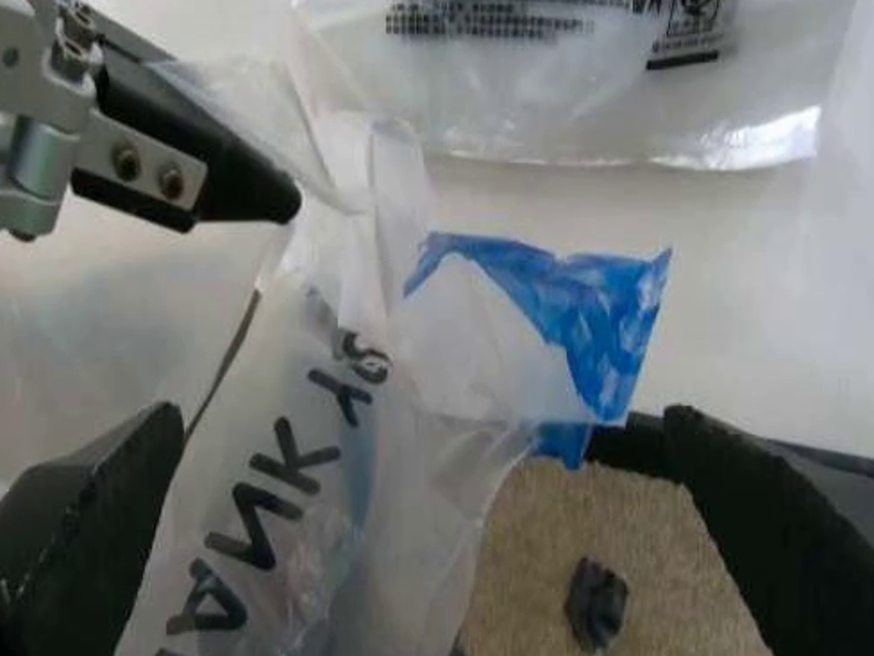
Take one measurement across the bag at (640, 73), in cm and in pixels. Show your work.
Real span ≈ 31.0 cm
Endpoints: (302, 73), (831, 73)
Span in pixels = 831 - 302 = 529 px
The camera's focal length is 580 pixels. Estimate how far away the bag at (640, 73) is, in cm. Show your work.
Distance from the camera = focal length * real span / span in pixels = 580 * 31.0 / 529 = 34.0 cm
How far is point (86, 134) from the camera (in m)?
0.11
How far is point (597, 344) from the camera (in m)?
0.20
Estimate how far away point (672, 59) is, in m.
0.32
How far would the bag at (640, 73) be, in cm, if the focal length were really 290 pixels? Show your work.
Distance from the camera = focal length * real span / span in pixels = 290 * 31.0 / 529 = 17.0 cm
